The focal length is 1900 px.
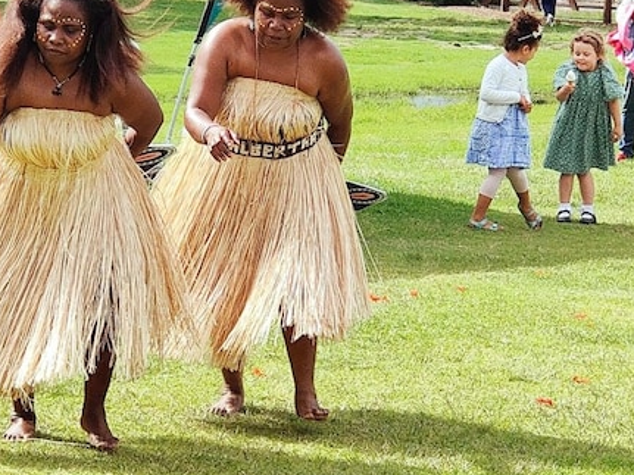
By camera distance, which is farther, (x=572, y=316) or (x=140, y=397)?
(x=572, y=316)

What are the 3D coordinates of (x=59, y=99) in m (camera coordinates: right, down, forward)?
(-0.80, -0.43, 5.84)

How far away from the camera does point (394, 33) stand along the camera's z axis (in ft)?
112

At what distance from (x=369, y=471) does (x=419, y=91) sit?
16688 mm

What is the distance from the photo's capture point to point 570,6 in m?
45.5

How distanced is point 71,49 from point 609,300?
163 inches

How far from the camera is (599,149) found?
39.5 ft

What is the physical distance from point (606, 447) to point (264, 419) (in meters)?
1.14

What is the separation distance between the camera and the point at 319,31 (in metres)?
6.49

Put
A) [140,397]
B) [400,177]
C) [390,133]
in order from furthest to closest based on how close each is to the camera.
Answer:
[390,133]
[400,177]
[140,397]

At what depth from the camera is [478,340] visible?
8000 millimetres

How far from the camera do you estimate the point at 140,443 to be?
19.8 feet

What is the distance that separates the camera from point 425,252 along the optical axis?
34.3 feet

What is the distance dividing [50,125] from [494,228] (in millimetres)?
6015

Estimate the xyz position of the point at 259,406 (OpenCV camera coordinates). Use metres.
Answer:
(-0.20, 0.59, 6.67)

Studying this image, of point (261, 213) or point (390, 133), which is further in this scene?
point (390, 133)

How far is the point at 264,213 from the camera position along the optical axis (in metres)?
6.31

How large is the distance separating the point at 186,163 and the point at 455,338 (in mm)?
1927

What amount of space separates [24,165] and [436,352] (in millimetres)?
2407

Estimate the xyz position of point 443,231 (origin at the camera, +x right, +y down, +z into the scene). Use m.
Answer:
(0.75, -0.04, 11.33)

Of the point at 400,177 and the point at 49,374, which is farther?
the point at 400,177

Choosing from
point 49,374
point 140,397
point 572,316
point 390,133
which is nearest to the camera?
point 49,374

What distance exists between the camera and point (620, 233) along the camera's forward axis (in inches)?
461
